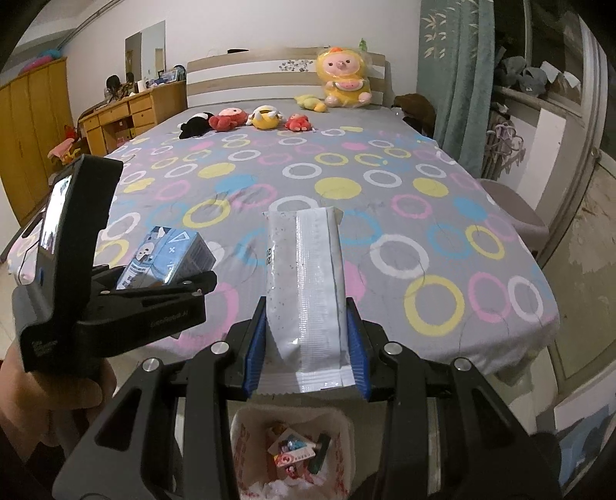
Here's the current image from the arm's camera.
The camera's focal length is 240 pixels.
Q: what depth is the bed at (346, 185) at
[A] 5in [B] 8in [C] 22in [D] 14in
A: C
Q: Could you work out the distance between the white-and-silver wrapper at (306, 285) and point (413, 310)?
[A] 5in [B] 17in [C] 10in
A: C
Q: Judging from the image, how far is the bed at (346, 185) from point (451, 89)?
[A] 20in [B] 87in [C] 42in
A: C
Q: From the wooden desk at (127, 112), how far is the trash bin at (346, 427)?
[A] 99in [B] 49in [C] 198in [D] 399in
A: A
Q: If I'm looking through this camera, how far away is the trash bin at (346, 427)?
[A] 5in [B] 14in [C] 23in [D] 8in
A: B
Q: Could you estimate how far the wooden desk at (127, 112) is from the camera?
[A] 219in [B] 54in [C] 109in [D] 441in
A: B
